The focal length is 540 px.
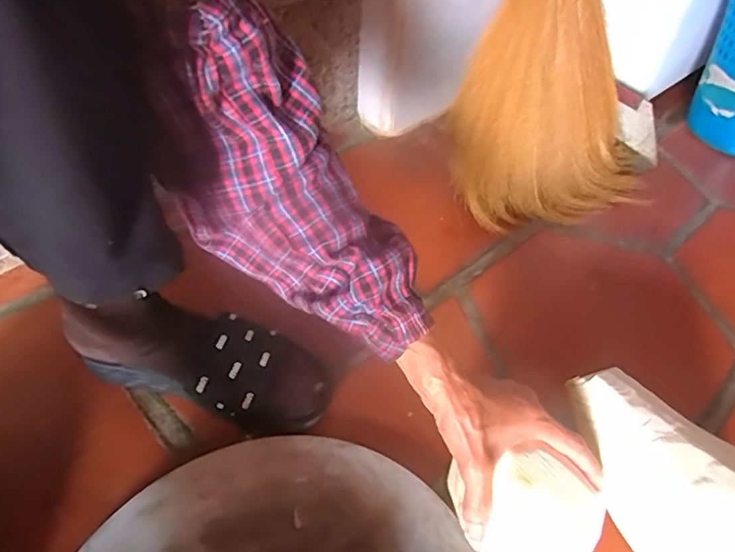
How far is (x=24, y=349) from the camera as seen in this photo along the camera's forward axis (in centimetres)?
53.7

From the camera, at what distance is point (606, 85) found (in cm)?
68.5

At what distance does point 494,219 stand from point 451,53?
0.795 feet

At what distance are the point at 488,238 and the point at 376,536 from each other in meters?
0.37

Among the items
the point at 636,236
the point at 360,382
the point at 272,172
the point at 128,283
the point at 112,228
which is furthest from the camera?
the point at 636,236

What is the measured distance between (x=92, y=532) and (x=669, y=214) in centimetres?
71.2

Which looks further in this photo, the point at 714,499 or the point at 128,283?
the point at 714,499

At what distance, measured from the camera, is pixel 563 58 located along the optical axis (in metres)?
0.61

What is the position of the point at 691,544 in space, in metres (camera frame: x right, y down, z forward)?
(0.226, 0.187, 0.349)

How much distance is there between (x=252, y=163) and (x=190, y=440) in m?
0.27

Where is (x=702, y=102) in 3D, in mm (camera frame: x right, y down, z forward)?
(513, -265, 776)

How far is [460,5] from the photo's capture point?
0.79 metres

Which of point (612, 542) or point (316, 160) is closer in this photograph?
point (316, 160)

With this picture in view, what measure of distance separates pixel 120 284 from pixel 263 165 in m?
0.10

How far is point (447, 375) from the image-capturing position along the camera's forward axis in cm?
35.9

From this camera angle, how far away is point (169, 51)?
11.01 inches

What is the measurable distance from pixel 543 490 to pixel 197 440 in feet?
0.96

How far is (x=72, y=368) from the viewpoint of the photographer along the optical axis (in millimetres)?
537

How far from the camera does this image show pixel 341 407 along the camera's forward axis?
1.613ft

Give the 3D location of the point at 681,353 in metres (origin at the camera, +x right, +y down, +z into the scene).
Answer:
(0.332, 0.082, 0.534)

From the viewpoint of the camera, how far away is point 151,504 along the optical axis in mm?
427

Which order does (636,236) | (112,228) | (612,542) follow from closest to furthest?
(112,228) < (612,542) < (636,236)

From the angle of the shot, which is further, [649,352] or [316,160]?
[649,352]
